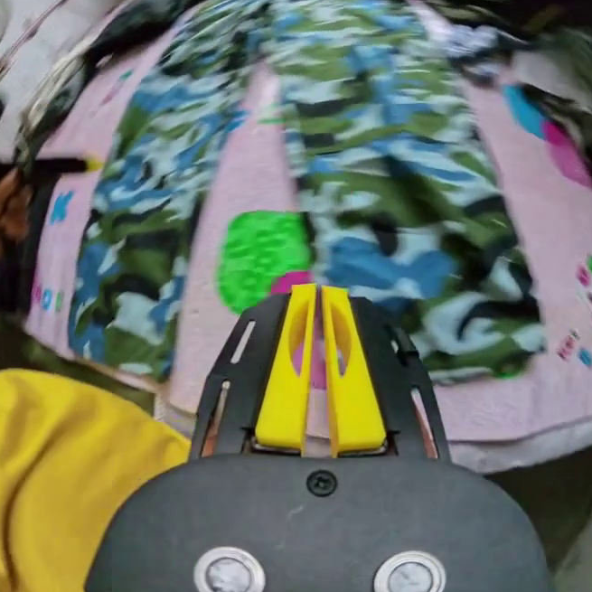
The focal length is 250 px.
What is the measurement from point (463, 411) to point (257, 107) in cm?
48.3

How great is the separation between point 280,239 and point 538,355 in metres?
0.345

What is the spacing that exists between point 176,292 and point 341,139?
0.279 metres

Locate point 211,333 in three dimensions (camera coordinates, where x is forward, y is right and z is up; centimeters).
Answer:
(28.5, -9.9, -4.4)

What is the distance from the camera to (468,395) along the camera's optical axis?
0.224 m

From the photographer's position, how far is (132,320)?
31.7cm

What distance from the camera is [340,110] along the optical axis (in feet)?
0.935

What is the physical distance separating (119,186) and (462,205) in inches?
19.99

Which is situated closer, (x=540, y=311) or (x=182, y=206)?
(x=540, y=311)

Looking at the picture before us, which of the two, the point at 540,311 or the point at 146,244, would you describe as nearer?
the point at 540,311

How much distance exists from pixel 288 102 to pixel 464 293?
34.0cm

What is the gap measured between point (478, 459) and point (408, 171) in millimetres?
352

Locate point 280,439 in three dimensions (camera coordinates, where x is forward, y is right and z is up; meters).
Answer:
(0.059, -0.004, -0.037)

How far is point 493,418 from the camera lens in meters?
0.214

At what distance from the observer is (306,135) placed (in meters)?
0.287

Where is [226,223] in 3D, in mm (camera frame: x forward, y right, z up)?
(295, -86, 87)

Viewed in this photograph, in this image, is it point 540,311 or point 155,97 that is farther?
point 155,97

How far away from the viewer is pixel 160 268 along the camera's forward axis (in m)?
0.307

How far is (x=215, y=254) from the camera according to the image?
29.3cm

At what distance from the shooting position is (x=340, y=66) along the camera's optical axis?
295 mm

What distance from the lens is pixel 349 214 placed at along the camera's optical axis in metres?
0.259
